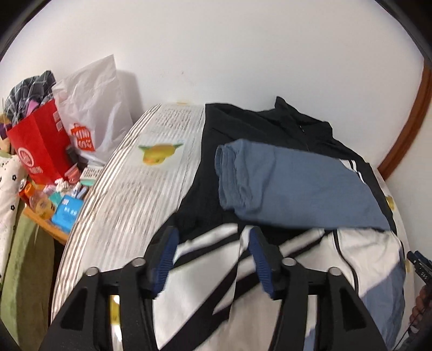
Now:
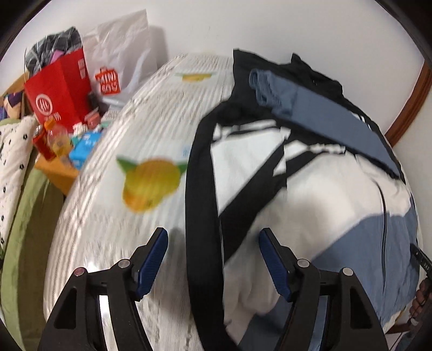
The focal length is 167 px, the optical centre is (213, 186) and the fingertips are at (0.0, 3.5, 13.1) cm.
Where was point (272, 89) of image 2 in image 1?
[238, 177]
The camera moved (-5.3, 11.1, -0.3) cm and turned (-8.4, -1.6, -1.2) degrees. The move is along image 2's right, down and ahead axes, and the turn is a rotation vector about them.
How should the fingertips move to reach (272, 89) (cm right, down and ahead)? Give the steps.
Same point in image 1: (238, 177)
Lens distortion: too large to triangulate
Estimated depth: about 22.1 cm
Right of the camera: about 9.4 cm
Down from the camera: about -15.5 cm
From the fingertips = (right, down, depth) - fingertips = (9.4, -15.5, 22.1) - (0.0, 3.5, 13.1) = (9.4, -19.0, 9.0) cm
Between the fingers? no
